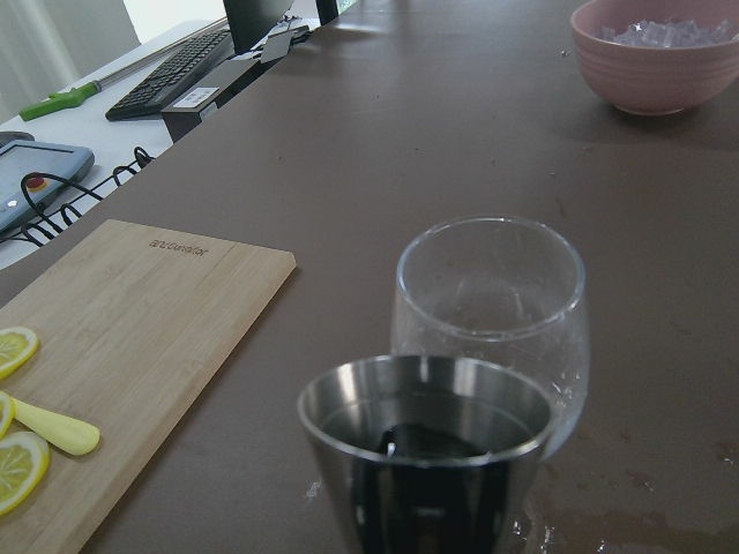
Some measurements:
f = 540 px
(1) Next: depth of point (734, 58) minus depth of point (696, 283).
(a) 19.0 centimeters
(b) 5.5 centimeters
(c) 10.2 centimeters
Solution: (c)
